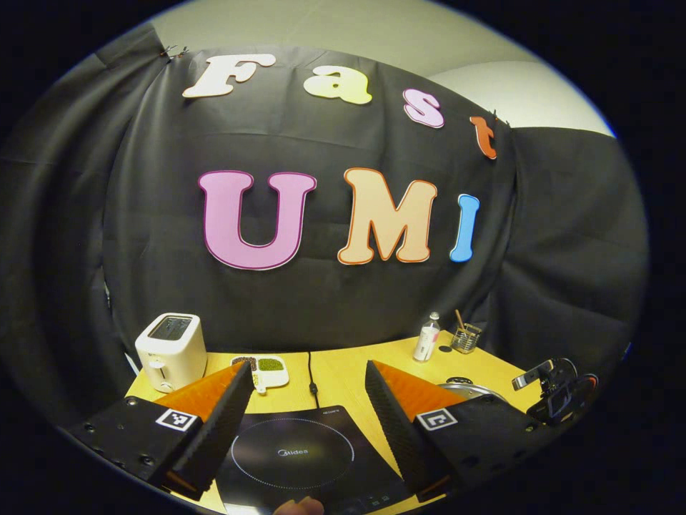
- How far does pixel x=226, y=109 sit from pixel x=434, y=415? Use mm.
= 750
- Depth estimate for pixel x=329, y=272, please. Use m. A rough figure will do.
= 0.63
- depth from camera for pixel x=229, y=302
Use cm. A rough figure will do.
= 55
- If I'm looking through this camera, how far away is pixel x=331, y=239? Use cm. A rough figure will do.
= 61
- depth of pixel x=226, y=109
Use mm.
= 445
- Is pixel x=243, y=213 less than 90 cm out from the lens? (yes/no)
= yes
